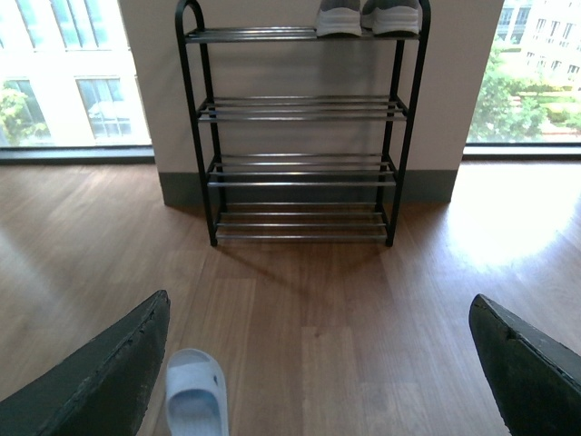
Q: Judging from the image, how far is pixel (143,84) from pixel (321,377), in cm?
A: Around 83.4 cm
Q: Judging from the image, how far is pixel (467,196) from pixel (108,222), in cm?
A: Around 114.4 cm
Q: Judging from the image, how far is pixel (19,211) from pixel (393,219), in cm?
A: Around 116.8 cm
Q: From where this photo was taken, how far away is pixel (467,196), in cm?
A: Around 118.0 cm
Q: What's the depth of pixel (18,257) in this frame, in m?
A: Around 0.959 m
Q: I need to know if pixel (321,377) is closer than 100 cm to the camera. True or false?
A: True
